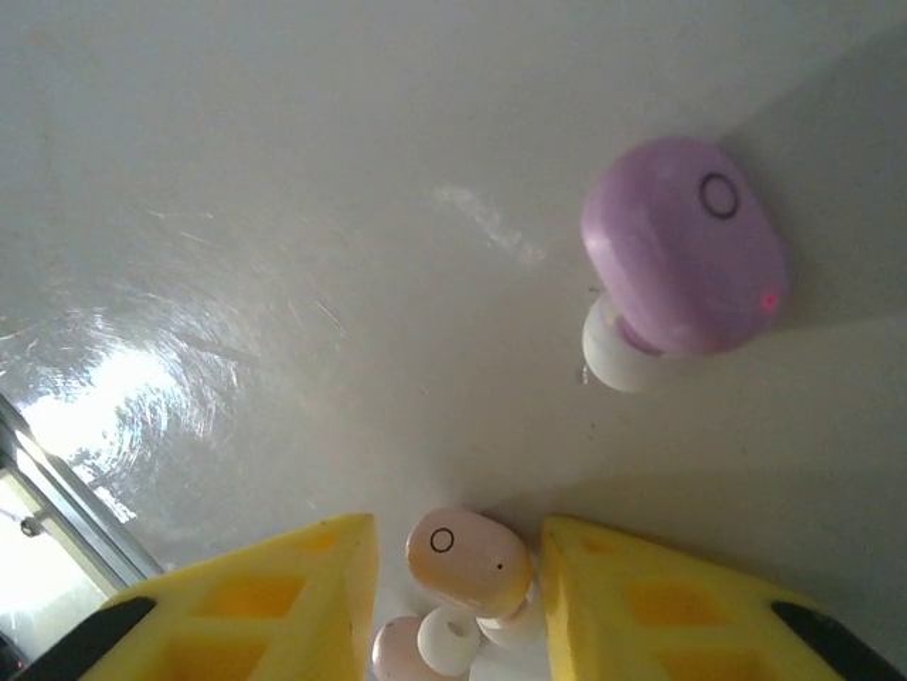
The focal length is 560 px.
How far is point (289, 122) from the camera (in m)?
0.082
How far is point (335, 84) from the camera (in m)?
0.075
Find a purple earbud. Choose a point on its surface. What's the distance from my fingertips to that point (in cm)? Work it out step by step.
Where the fingertips would meet: at (458, 539), depth ≈ 9.4 cm
Purple earbud: at (682, 241), depth ≈ 5.0 cm
Ahead = object depth - fingertip depth = 5.0 - 9.4 = -4.4 cm
Right of the fingertips ≈ 2.0 cm
Down from the fingertips ≈ -4.3 cm
Straight-line distance = sqrt(ahead^2 + right^2 + down^2) = sqrt((-4.4)^2 + 2.0^2 + (-4.3)^2) = 6.5 cm
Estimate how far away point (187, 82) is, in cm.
8.9
